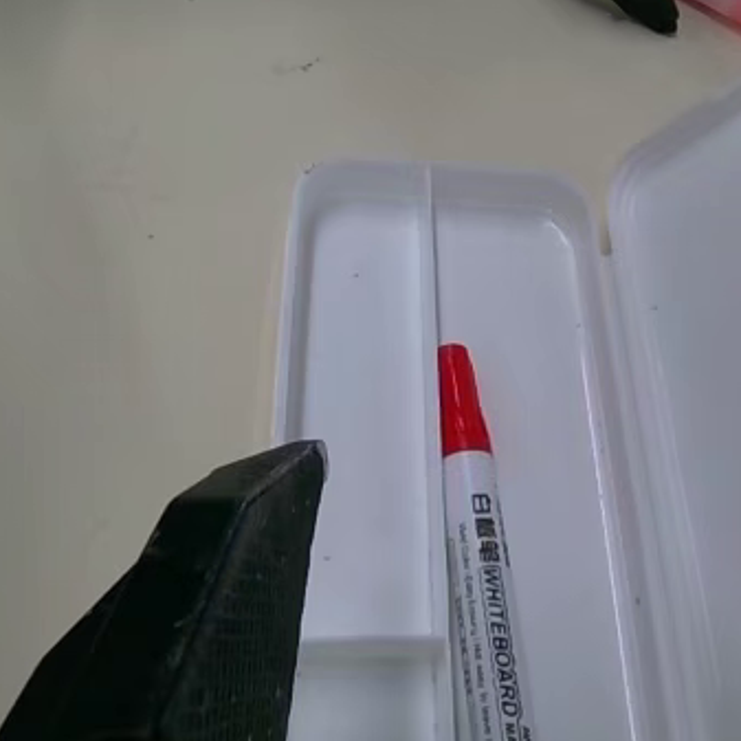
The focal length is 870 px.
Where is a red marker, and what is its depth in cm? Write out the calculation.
Location: (482, 581)
Edges: (456, 628), (517, 619)
Apparent size = sqrt((517 - 456)**2 + (628 - 619)**2) = 62 px
Physical size ~ 1.3 cm
Depth = focal length * physical size / apparent size = 870 * 1.3 / 62 = 18.2 cm
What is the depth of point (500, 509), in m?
0.204
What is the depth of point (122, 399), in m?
0.212
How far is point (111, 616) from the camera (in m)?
0.065
